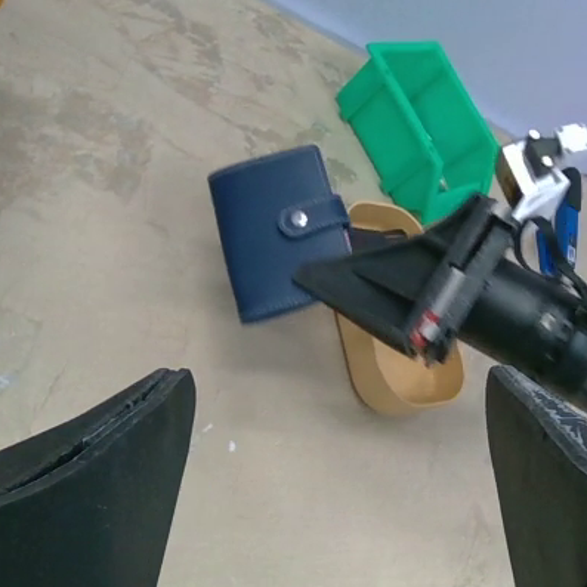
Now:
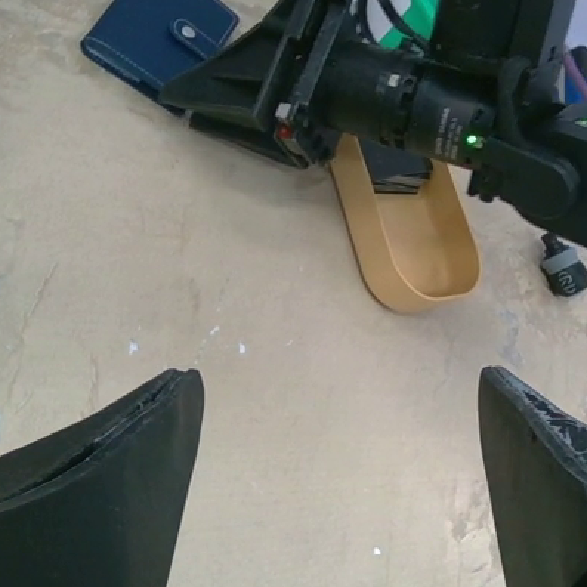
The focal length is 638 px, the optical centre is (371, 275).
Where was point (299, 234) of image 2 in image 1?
[294, 339]
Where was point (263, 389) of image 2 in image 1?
[250, 487]
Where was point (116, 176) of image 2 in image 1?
[129, 282]
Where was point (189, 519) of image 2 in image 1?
out of view
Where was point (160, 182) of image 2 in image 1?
[168, 288]
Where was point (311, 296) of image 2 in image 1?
[301, 398]
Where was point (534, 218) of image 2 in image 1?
moved
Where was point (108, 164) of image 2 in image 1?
[123, 271]
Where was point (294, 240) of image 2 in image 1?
[289, 344]
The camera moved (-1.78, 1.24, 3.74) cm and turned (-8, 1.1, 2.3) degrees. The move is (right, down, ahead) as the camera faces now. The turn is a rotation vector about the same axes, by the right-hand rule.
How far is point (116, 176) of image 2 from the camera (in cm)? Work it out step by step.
In image 1: (129, 282)
Lens distortion: small
Corrected for the turn = (129, 282) rotated by (8, -1.1, -2.3) degrees = (112, 202)
Disparity in y = 202 - 176 = 26 px
Pixels from centre = 202 - 275 = -73 px
Depth = (focal length · move down - pixels from centre · move ahead) / disparity = (638 · 1.24 - (-73) · 3.74) / 26 = (791.12 - (-273.02)) / 26 = 1064.14 / 26 = 40.9 cm
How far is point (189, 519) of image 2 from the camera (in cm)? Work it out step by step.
In image 1: out of view, so can't triangulate
Depth ≈ 36.2 cm
